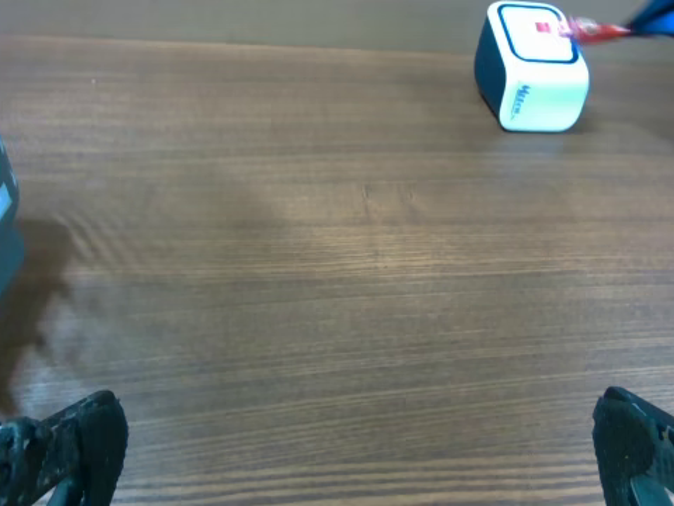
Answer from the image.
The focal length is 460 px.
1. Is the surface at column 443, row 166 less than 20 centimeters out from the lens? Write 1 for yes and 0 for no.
0
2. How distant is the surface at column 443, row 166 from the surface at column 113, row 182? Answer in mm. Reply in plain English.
Straight-line distance, the surface at column 113, row 182 to the surface at column 443, row 166: 270 millimeters.
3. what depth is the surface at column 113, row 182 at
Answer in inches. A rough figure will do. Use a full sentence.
Looking through the camera, the surface at column 113, row 182 is about 14 inches away.
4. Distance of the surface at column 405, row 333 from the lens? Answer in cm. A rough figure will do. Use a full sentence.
From where the picture was taken, the surface at column 405, row 333 is about 27 centimeters away.
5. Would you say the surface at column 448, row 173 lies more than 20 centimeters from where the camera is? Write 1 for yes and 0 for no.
1
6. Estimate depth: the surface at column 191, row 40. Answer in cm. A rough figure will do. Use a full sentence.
The distance from the camera to the surface at column 191, row 40 is 56 centimeters.
